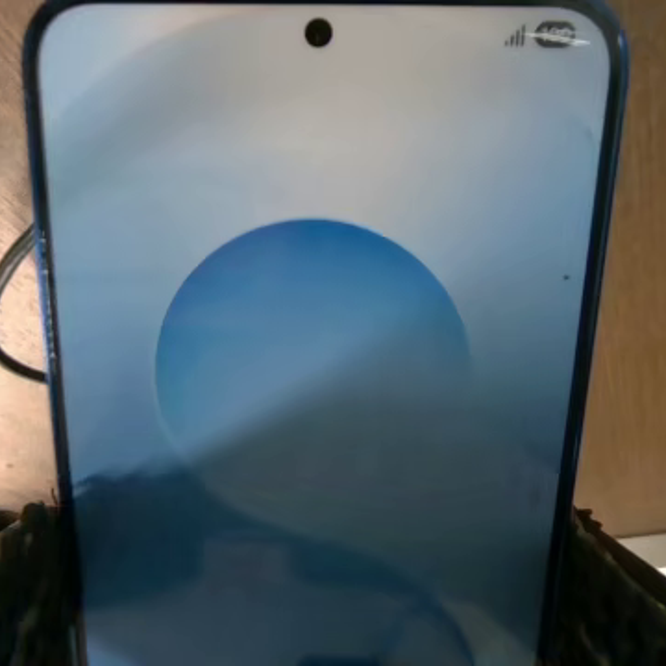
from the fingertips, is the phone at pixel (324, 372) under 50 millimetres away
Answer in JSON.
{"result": true}

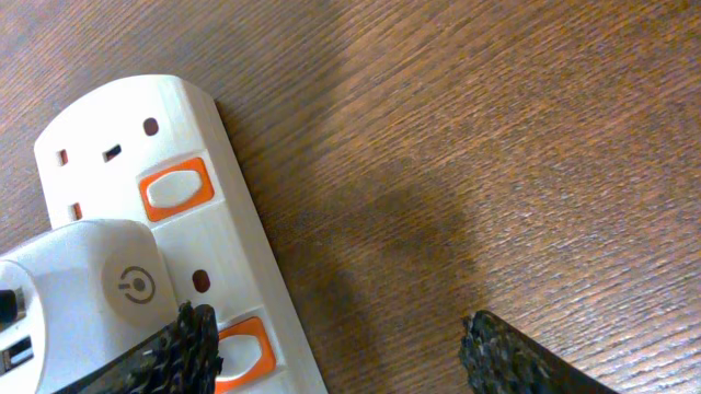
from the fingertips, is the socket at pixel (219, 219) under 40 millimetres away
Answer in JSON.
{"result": false}

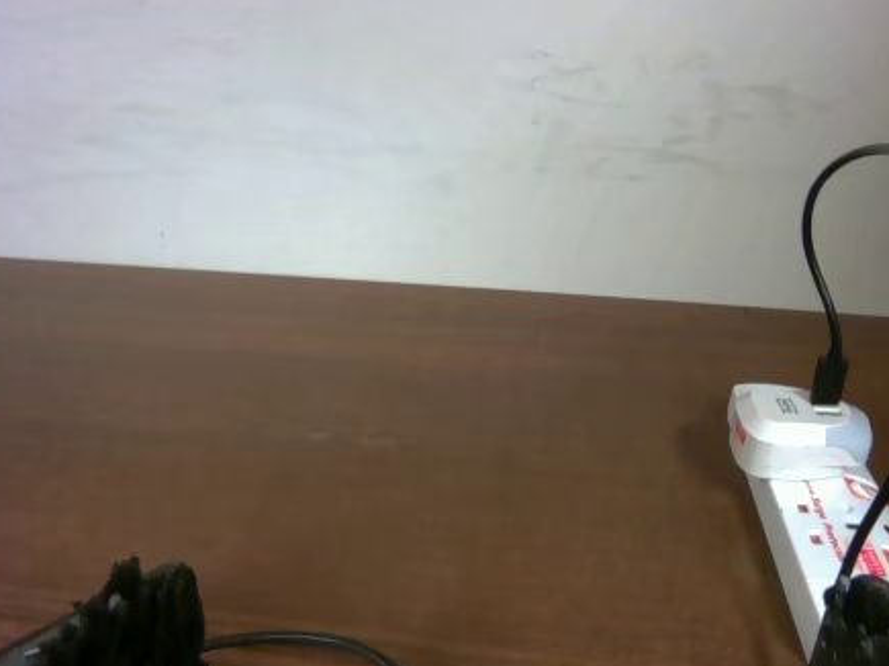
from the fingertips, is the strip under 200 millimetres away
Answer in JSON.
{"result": false}

